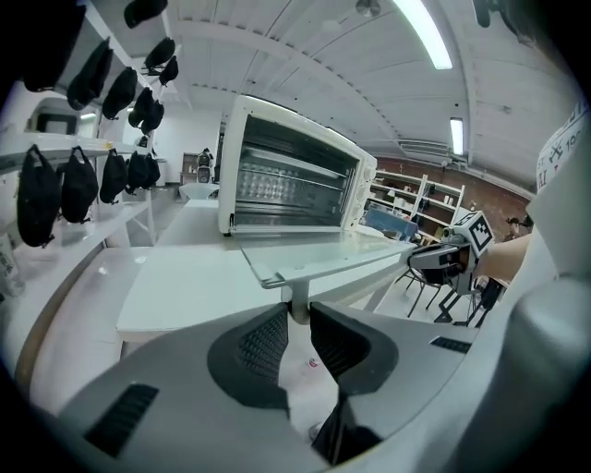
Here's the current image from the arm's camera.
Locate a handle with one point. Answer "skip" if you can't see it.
(297, 297)
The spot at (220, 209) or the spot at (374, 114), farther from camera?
the spot at (374, 114)
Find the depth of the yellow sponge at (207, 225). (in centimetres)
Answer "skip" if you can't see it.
skip
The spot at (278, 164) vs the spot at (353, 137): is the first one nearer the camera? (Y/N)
Y.
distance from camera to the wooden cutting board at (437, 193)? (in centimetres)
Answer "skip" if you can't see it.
skip
